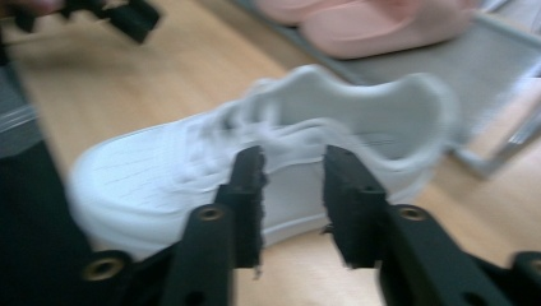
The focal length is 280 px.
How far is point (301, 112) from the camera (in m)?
0.206
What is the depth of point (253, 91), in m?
0.181
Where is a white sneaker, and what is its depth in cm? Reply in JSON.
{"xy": [151, 174], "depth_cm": 18.1}
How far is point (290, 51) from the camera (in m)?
0.360
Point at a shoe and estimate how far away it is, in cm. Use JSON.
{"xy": [361, 28], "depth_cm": 33.6}
